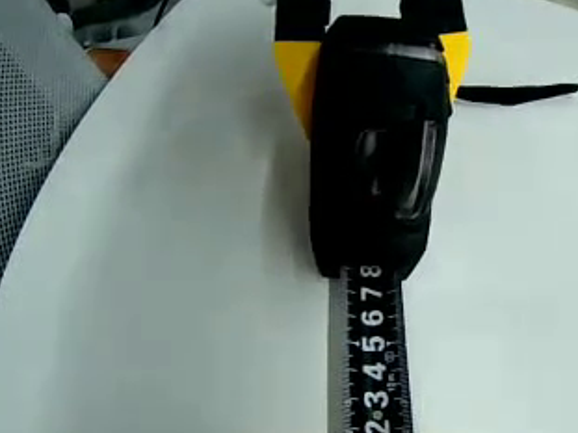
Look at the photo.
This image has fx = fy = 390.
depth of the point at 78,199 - 0.202 metres
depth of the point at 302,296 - 0.155 metres
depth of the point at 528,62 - 0.267 metres
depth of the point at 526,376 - 0.123 metres
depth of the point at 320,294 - 0.154 metres
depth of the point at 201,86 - 0.255 metres
